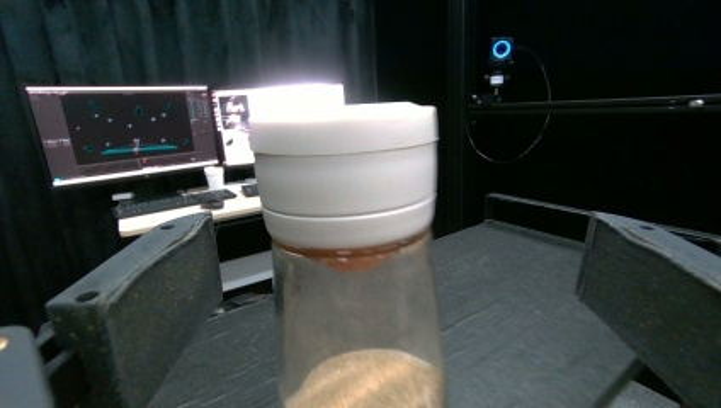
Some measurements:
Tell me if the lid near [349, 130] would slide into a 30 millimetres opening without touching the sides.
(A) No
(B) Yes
B
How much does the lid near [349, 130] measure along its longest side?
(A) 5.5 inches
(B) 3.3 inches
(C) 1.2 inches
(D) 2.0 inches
D
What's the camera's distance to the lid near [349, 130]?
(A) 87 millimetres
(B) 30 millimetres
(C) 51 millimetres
A
